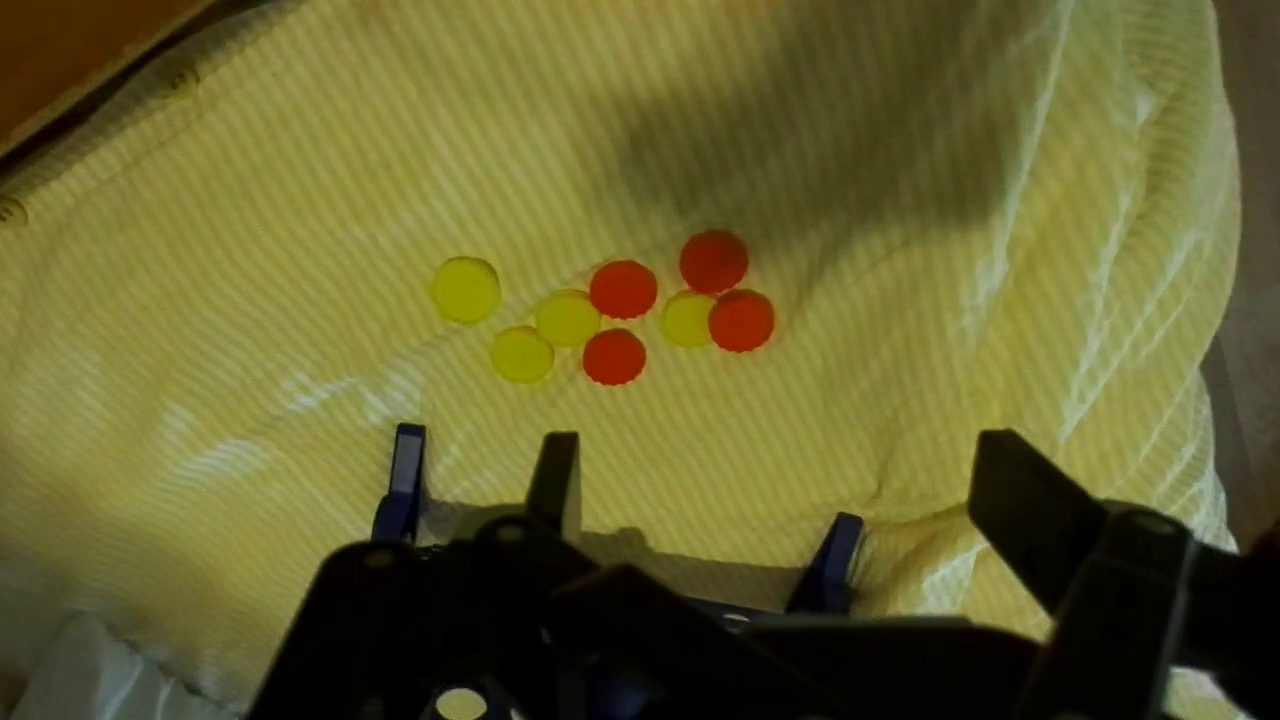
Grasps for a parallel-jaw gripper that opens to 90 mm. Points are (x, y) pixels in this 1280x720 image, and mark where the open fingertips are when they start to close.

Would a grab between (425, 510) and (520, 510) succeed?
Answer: No

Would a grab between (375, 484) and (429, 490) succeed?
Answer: Yes

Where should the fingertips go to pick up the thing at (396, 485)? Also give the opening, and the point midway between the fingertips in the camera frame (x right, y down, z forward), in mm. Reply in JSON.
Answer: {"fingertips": [[370, 501], [437, 506]], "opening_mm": 37, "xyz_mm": [-136, 78, 415]}

